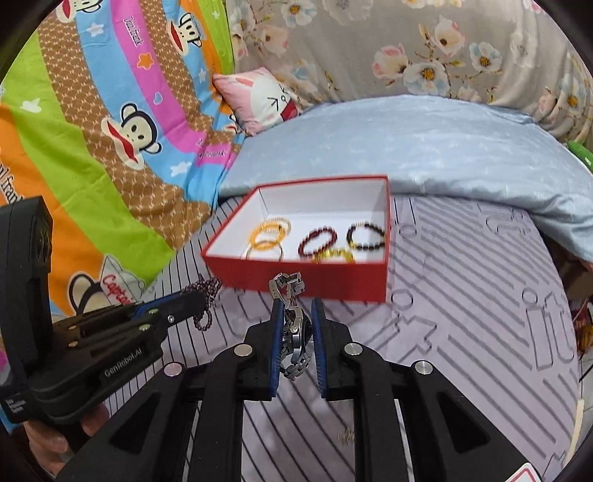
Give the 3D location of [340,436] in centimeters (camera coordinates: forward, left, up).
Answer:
(14.7, -3.7, -16.0)

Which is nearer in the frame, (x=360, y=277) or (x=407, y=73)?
(x=360, y=277)

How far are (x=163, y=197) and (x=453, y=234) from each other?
592mm

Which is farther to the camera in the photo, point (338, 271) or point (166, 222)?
point (166, 222)

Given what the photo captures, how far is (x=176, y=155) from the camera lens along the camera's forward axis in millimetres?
563

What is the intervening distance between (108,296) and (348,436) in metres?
0.419

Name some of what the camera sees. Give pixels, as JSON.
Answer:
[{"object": "silver metal watch", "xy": [295, 326]}]

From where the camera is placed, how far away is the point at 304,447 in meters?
0.146

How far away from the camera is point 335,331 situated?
3.41 inches

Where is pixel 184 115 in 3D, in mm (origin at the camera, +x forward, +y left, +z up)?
(602, 378, 445)

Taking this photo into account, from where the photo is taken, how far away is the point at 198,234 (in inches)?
18.05

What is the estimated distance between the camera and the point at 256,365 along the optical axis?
71 mm

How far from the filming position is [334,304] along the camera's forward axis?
251 mm

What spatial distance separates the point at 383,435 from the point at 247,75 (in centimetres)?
115.2

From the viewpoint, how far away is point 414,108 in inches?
28.47

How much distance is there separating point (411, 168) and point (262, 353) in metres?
0.411

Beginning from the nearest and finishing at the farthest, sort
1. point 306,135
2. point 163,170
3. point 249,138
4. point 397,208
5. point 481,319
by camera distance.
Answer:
1. point 481,319
2. point 397,208
3. point 163,170
4. point 306,135
5. point 249,138

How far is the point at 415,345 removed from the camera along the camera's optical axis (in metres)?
0.189
